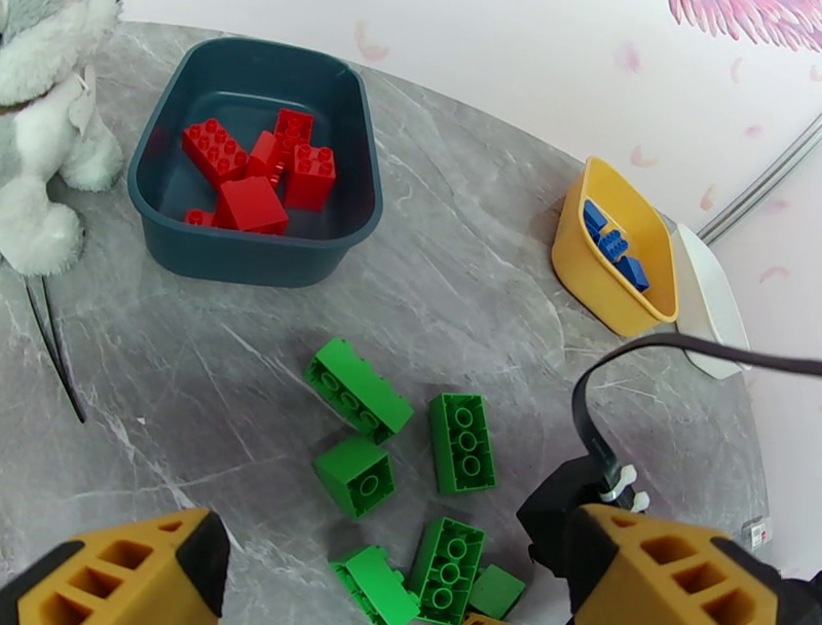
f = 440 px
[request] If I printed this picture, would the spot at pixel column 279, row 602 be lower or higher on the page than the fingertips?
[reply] In the picture, the spot at pixel column 279, row 602 appears lower than the fingertips.
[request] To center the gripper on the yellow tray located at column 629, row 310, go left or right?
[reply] Easy: right.
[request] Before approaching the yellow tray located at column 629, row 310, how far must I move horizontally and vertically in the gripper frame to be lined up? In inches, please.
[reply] You'd move 9.1 in to the right and 3.3 in down.
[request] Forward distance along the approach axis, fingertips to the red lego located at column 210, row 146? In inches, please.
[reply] Approx. 10.5 in.
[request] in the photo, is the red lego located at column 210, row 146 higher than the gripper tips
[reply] Yes.
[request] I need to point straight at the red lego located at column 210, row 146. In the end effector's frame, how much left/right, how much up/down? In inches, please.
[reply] Aligning the claw with the red lego located at column 210, row 146 in gripper coordinates takes 5.8 in to the left and 2.8 in up.
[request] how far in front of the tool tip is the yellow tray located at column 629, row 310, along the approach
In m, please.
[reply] That'd be 0.291 m.
